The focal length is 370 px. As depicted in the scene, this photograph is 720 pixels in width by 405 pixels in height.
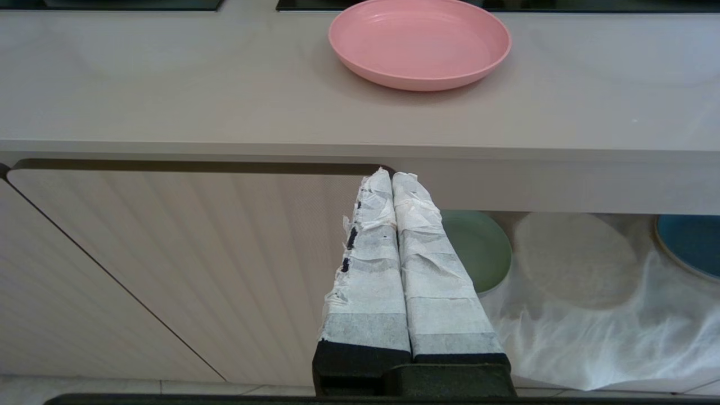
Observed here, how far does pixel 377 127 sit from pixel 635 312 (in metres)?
0.635

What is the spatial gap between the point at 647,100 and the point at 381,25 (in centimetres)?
29.3

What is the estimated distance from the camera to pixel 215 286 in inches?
20.02

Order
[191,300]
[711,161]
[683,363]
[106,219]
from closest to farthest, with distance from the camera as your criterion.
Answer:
[711,161] < [106,219] < [191,300] < [683,363]

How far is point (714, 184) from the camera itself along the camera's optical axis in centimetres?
33.1

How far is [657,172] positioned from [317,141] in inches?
11.95

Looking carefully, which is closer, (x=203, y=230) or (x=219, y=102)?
(x=219, y=102)

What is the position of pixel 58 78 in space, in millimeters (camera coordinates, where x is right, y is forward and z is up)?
(-321, 383, 137)

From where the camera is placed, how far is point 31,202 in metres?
0.383

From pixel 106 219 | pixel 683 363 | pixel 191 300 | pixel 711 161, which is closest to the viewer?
pixel 711 161

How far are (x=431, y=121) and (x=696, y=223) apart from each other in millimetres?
731

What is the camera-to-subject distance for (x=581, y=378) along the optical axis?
2.415ft

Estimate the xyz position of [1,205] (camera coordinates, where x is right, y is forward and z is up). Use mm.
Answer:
(-380, 383, 2)

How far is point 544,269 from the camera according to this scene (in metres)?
0.693

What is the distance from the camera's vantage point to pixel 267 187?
34.5 cm

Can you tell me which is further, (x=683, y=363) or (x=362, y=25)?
(x=683, y=363)

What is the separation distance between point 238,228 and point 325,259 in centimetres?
10.8

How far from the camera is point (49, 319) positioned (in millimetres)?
642

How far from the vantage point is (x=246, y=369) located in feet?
2.691

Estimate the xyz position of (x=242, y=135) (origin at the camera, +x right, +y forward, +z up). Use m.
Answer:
(-0.103, 0.320, 0.063)

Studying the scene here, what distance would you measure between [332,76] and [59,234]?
0.367 metres

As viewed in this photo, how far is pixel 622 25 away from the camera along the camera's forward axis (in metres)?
0.445

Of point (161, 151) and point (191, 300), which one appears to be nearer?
point (161, 151)
